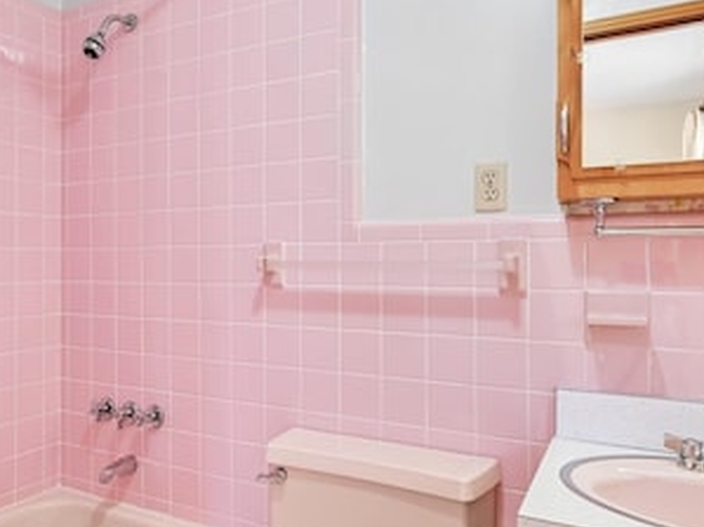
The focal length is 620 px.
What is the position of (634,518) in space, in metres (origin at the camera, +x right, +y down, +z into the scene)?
(0.40, 0.38, 1.01)

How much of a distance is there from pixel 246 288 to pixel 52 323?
0.78 metres

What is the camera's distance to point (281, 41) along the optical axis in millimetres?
1677

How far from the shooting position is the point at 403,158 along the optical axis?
159cm

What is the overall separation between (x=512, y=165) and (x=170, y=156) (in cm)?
96

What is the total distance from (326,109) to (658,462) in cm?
105

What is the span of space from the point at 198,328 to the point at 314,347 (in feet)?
1.22

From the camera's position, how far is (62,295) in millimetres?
2010

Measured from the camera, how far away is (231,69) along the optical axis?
1733mm

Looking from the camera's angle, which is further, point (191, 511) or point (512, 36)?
point (191, 511)

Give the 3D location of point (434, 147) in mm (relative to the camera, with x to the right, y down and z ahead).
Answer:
(180, -279, 1568)

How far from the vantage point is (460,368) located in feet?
5.01

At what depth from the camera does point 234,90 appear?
1731 mm

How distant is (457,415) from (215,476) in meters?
0.73

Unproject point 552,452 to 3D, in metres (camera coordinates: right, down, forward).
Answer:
(0.37, 0.37, 1.31)

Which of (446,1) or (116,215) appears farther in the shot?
(116,215)

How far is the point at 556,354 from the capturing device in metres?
1.46

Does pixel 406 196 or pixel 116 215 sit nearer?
pixel 406 196

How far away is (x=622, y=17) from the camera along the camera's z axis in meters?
1.38

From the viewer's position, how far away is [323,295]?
5.40 ft

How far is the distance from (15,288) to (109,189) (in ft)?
1.45
